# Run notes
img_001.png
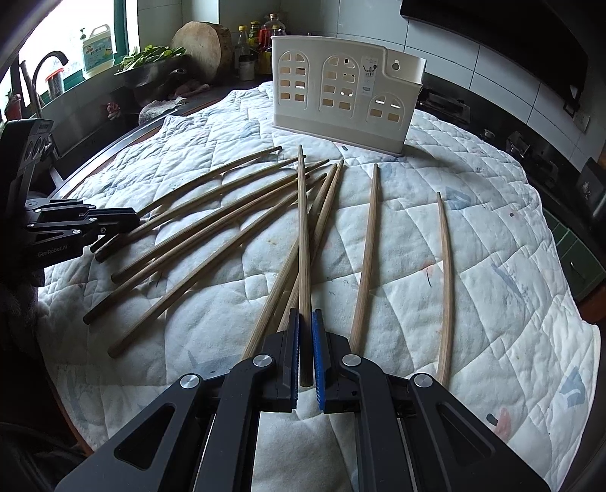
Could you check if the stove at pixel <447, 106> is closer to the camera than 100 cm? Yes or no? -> yes
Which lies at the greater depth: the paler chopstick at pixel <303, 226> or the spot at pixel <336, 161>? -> The spot at pixel <336, 161>, by depth.
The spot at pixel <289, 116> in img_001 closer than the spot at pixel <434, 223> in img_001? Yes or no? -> no
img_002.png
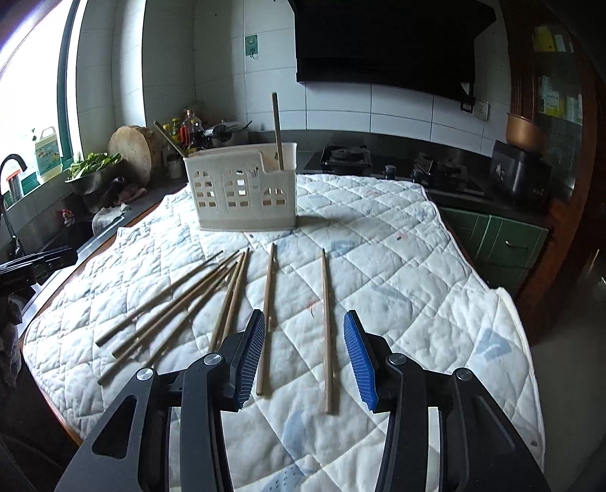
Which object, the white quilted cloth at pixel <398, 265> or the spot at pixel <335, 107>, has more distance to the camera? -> I think the spot at pixel <335, 107>.
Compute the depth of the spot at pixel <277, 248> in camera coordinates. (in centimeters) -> Looks like 35 cm.
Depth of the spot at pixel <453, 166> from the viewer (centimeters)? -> Around 77 cm.
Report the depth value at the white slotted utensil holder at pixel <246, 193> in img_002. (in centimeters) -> Roughly 36 cm.
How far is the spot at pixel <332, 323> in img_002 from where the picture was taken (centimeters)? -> Roughly 24 cm from the viewpoint.
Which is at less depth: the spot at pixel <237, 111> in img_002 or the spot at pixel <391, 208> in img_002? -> Pretty sure it's the spot at pixel <391, 208> in img_002.
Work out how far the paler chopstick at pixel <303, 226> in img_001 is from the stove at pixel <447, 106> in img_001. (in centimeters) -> Roughly 79 cm.
